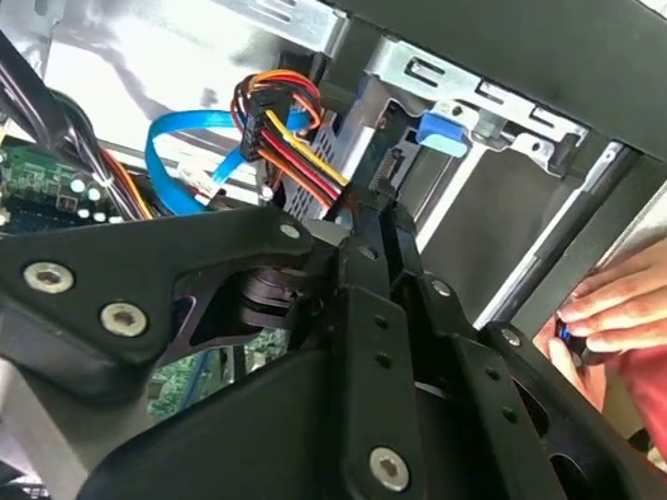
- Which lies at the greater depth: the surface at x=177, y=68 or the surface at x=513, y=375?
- The surface at x=177, y=68 is the more distant one.
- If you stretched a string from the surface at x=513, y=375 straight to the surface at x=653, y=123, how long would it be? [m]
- approx 0.112 m
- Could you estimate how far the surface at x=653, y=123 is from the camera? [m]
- About 0.165 m.
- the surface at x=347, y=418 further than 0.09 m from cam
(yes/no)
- no
